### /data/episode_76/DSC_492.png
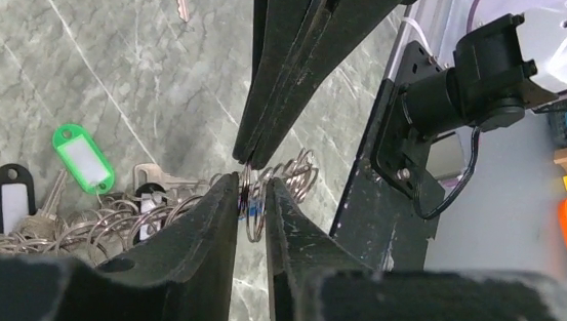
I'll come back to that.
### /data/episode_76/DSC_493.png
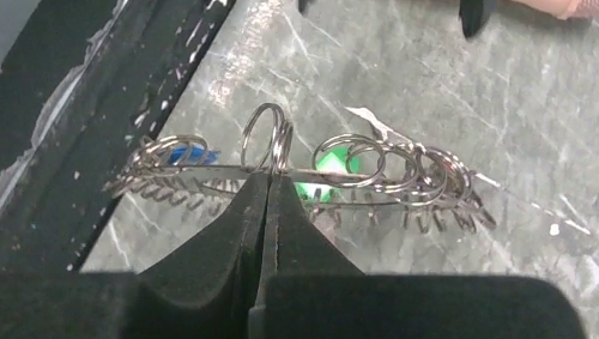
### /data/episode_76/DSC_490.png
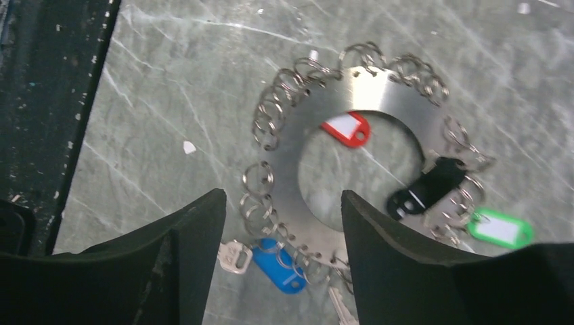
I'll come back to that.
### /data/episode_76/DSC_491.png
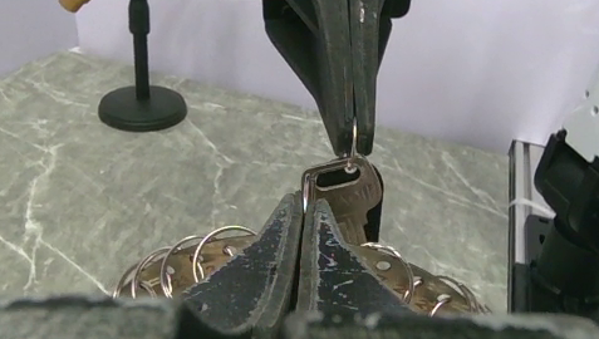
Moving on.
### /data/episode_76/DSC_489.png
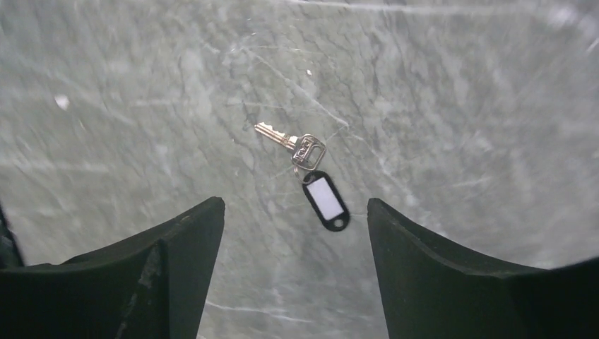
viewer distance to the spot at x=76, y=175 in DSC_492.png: 266 millimetres
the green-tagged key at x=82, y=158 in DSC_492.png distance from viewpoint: 269 millimetres
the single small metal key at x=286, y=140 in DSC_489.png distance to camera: 223 millimetres
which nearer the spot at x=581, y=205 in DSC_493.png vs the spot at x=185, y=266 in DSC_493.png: The spot at x=185, y=266 in DSC_493.png
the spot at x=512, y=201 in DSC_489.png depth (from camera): 225 millimetres
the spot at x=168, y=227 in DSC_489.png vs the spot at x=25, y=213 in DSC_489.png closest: The spot at x=168, y=227 in DSC_489.png
